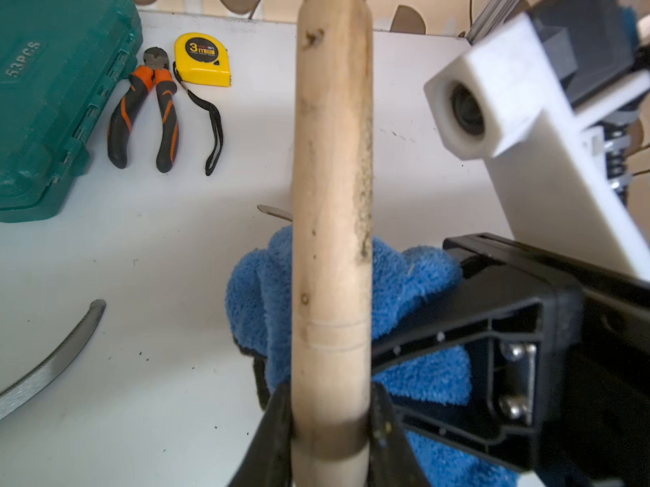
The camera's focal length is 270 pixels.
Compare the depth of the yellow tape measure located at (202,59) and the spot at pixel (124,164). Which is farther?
The yellow tape measure located at (202,59) is the more distant one.

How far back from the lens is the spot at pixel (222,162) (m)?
That's 0.296 meters.

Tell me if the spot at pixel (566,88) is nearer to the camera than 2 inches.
No

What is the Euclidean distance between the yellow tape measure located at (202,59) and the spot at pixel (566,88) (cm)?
Somewhere around 34.5 centimeters.

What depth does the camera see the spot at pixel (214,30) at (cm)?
Roughly 37.0 centimeters.

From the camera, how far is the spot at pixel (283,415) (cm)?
Looks like 6.9 centimeters.

